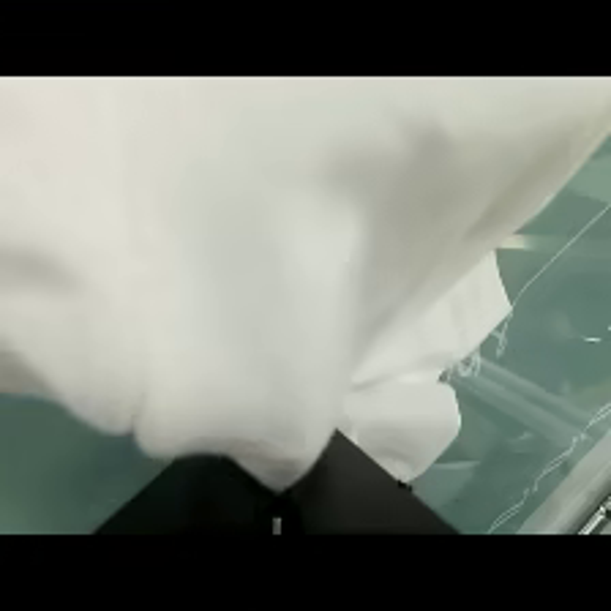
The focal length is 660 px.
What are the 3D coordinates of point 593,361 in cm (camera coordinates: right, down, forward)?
(13.6, 2.0, 28.9)

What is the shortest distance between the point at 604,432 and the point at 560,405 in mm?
56

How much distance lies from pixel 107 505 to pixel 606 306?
0.717 ft

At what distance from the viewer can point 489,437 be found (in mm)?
264

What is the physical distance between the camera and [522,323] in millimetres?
246

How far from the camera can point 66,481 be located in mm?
158

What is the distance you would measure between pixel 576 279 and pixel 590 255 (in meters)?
0.011

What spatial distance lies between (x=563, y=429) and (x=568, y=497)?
0.054 m

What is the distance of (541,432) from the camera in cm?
28.8

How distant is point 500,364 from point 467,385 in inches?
0.69

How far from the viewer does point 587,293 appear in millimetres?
264

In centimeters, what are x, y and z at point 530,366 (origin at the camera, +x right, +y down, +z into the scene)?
(9.8, 2.0, 26.1)

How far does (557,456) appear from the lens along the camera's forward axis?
30.7cm

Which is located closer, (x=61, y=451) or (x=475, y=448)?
(x=61, y=451)

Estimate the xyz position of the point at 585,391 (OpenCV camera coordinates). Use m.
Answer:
(0.136, 0.034, 0.297)

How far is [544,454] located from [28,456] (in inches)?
9.15

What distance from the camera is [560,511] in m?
0.333

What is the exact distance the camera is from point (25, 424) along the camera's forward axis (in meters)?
0.145

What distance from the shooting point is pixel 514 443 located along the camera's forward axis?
10.95 inches

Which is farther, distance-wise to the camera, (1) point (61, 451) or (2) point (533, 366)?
(2) point (533, 366)
